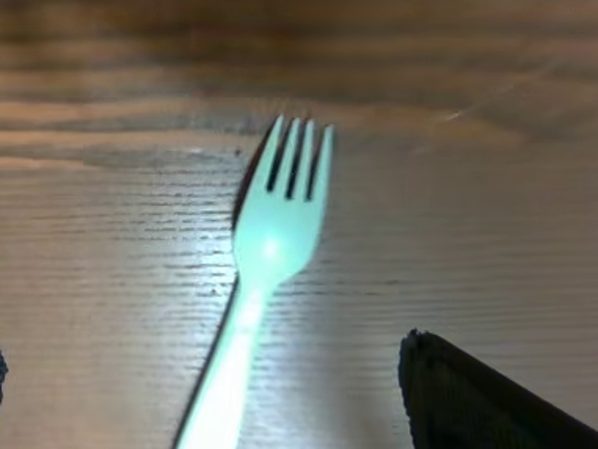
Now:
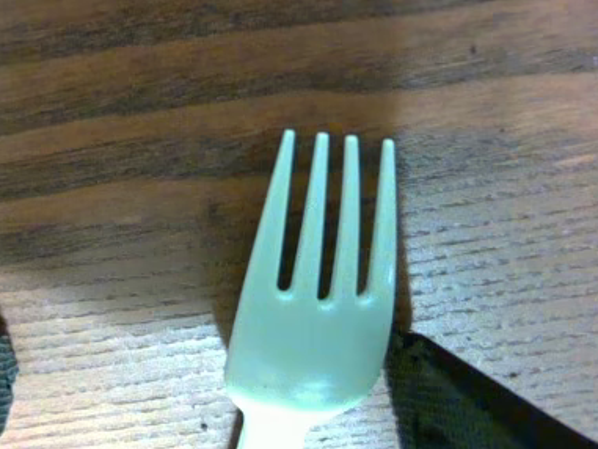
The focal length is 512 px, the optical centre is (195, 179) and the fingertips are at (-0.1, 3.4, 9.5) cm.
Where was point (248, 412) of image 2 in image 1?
[242, 273]
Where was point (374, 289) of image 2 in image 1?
[316, 198]
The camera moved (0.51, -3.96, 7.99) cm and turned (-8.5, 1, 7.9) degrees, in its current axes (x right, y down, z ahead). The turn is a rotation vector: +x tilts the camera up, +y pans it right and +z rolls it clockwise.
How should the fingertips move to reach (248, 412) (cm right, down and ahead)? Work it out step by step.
Same point in image 1: (242, 273)
Lens distortion: small
Corrected for the turn = (242, 273) rotated by (8.5, -1, -7.9) degrees = (239, 190)
Shift in y = 190 - 412 = -222 px
Pixels from centre = 190 - 179 = 11 px
Depth = (focal length * move down - pixels from centre * move ahead) / shift = (512 * (-3.96) - 11 * 7.99) / (-222) = (-2027.52 - 87.89) / (-222) = -2115.41 / (-222) = 9.5 cm
Right of the camera = (x - centre x) * depth / focal length = (248 - 195) * 9.5 / 512 = 1.0 cm
Down from the camera = (y - centre y) * depth / focal length = (412 - 179) * 9.5 / 512 = 4.3 cm
From the fingertips = (right, down, depth) - fingertips = (1.0, 4.3, 9.5) - (-0.1, 3.4, 9.5) = (1.1, 0.9, 0.0) cm
Between the fingers? yes
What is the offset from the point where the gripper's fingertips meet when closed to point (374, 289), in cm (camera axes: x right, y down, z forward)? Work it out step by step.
Same point in image 1: (316, 198)
Lens distortion: small
Corrected for the turn = (316, 198) rotated by (8.5, -1, -7.9) degrees = (304, 106)
Shift in y = 106 - 289 = -183 px
Pixels from centre = 106 - 179 = -73 px
Depth = (focal length * move down - pixels from centre * move ahead) / shift = (512 * (-3.96) - (-73) * 7.99) / (-183) = (-2027.52 - (-583.27)) / (-183) = -1444.25 / (-183) = 7.9 cm
Right of the camera = (x - centre x) * depth / focal length = (374 - 195) * 7.9 / 512 = 2.8 cm
Down from the camera = (y - centre y) * depth / focal length = (289 - 179) * 7.9 / 512 = 1.7 cm
From the fingertips = (right, down, depth) - fingertips = (2.8, 1.7, 7.9) - (-0.1, 3.4, 9.5) = (2.9, -1.7, -1.6) cm
Between the fingers? no
